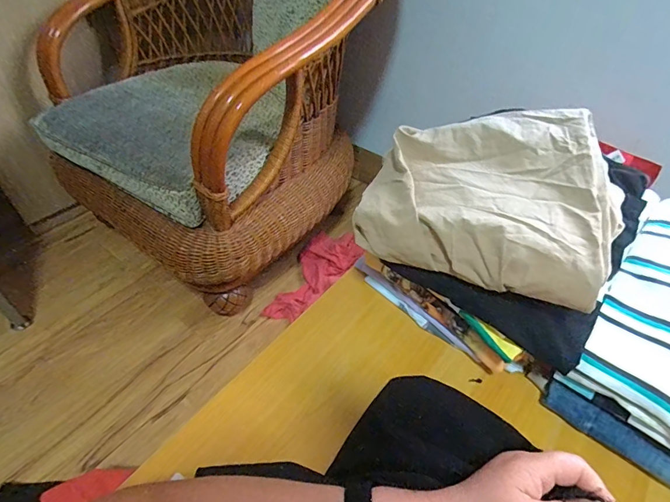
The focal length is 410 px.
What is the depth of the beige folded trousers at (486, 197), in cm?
42.2
